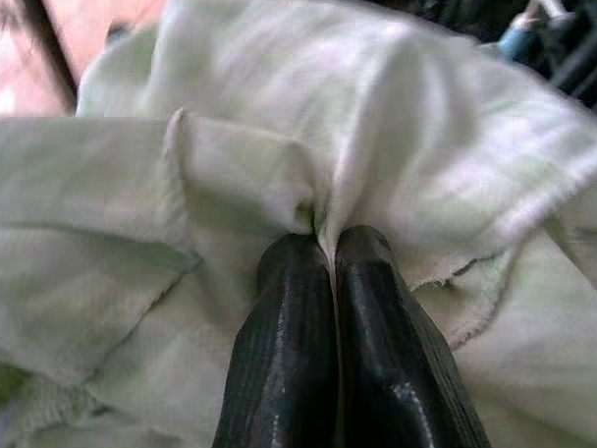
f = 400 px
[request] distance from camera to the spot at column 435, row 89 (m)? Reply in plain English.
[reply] Looking through the camera, the spot at column 435, row 89 is about 0.110 meters away.
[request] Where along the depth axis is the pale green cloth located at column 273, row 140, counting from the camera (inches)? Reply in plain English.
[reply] The pale green cloth located at column 273, row 140 lies at roughly 3.5 inches from the camera.
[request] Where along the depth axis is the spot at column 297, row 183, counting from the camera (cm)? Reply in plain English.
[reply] Seen from the camera, the spot at column 297, row 183 lies at a depth of 8.8 centimeters.
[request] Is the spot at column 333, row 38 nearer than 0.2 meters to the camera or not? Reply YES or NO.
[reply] YES
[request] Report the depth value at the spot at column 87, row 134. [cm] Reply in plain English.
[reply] Looking through the camera, the spot at column 87, row 134 is about 8.2 centimeters away.
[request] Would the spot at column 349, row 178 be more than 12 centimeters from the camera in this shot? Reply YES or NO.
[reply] NO
